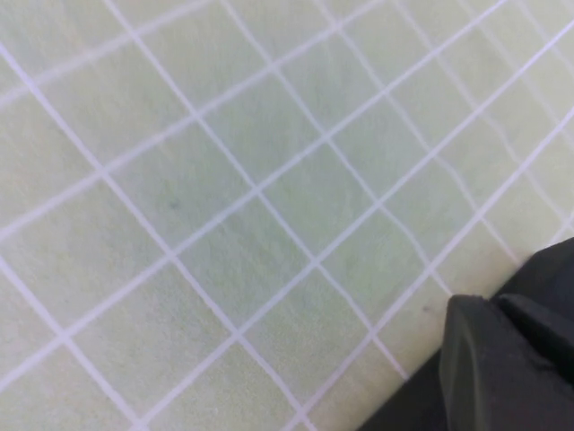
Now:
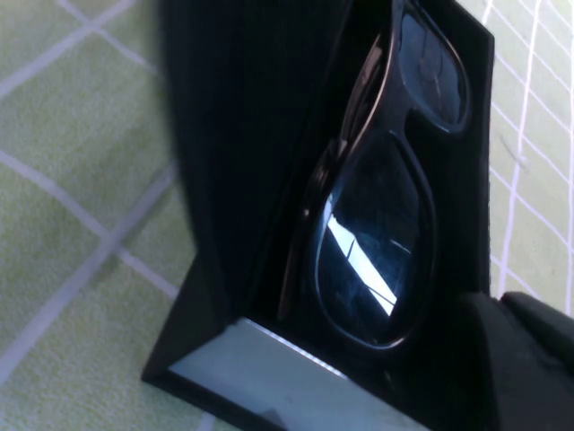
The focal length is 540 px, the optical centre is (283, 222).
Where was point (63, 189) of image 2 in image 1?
[284, 378]
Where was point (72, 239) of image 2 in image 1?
[283, 411]
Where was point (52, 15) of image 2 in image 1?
[294, 256]
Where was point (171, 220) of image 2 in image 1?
[339, 402]
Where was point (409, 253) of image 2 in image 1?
out of view
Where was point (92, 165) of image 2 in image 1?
[301, 363]
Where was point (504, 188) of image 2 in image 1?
out of view
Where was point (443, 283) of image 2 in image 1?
out of view
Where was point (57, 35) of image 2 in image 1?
[295, 270]
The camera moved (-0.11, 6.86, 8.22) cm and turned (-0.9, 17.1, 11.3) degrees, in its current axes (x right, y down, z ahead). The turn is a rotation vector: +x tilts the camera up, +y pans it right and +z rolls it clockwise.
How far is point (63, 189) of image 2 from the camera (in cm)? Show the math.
In image 1: (284, 378)
Lens distortion: small
Corrected for the turn = (284, 378) rotated by (0.9, -17.1, -11.3) degrees = (151, 387)
Parallax in y = 387 − 189 = 198 px
Pixels from centre = 387 − 222 = 165 px
Depth = (focal length × move down − pixels from centre × move ahead) / parallax = (540 × 6.86 − 165 × 8.22) / 198 = (3704.4 − 1356.3) / 198 = 2348.1 / 198 = 11.9 cm
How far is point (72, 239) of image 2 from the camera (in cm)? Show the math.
In image 1: (283, 411)
Lens distortion: small
Corrected for the turn = (283, 411) rotated by (0.9, -17.1, -11.3) degrees = (157, 420)
Parallax in y = 420 − 239 = 181 px
Pixels from centre = 420 − 222 = 198 px
Depth = (focal length × move down − pixels from centre × move ahead) / parallax = (540 × 6.86 − 198 × 8.22) / 181 = (3704.4 − 1627.56) / 181 = 2076.84 / 181 = 11.5 cm
